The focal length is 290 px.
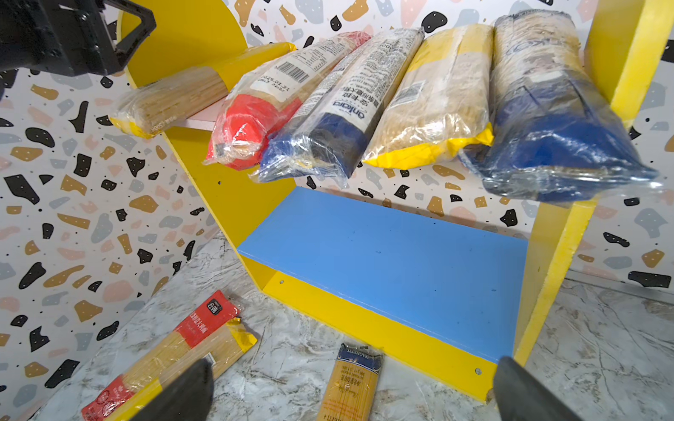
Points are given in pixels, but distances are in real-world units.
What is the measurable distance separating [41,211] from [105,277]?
18.6 centimetres

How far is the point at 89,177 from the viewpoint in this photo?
0.662m

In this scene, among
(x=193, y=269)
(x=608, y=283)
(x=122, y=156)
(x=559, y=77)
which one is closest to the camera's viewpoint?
(x=559, y=77)

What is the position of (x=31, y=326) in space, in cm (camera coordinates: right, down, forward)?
(-61.9, 22.2, 62.3)

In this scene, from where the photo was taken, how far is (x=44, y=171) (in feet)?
1.984

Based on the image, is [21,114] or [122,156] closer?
[21,114]

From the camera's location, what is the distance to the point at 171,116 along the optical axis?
0.358 m

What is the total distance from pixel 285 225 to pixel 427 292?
0.312m

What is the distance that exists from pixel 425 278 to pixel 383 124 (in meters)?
0.305

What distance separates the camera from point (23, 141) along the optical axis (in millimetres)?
575

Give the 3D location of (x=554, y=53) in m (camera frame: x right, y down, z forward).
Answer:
(0.157, -0.106, 0.196)

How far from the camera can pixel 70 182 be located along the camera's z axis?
0.639 meters

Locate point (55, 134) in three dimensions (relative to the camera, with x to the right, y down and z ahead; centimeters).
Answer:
(-56.0, -14.2, 60.8)

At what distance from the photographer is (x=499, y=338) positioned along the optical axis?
0.351 metres

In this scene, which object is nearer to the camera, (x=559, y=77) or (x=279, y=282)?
(x=559, y=77)

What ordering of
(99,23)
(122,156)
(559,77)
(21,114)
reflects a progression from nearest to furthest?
(559,77)
(99,23)
(21,114)
(122,156)

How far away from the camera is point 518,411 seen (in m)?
0.078

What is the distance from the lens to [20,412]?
0.627 m

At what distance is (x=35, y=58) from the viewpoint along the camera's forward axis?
25.6 cm

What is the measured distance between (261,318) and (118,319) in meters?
0.406

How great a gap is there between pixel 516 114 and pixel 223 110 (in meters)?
0.221

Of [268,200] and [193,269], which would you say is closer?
[268,200]

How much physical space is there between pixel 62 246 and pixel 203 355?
38.9 cm
